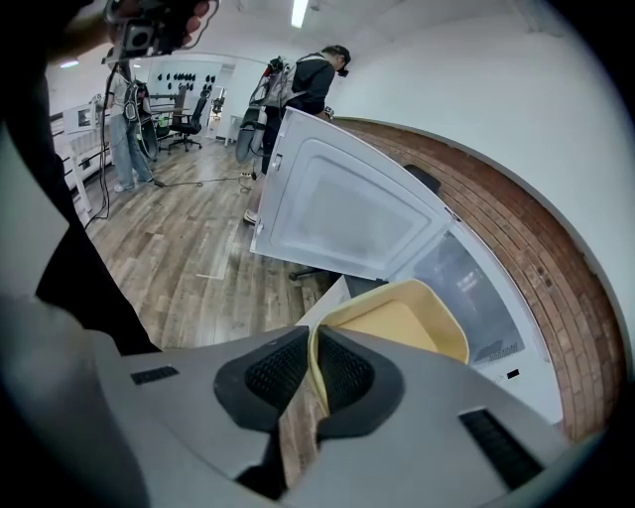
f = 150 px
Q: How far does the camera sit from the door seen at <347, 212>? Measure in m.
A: 0.238 metres
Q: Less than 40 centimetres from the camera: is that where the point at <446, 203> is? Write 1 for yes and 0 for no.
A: 0
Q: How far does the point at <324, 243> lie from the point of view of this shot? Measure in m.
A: 0.279 metres
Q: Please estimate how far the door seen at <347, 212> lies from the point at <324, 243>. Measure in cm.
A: 7.3 centimetres
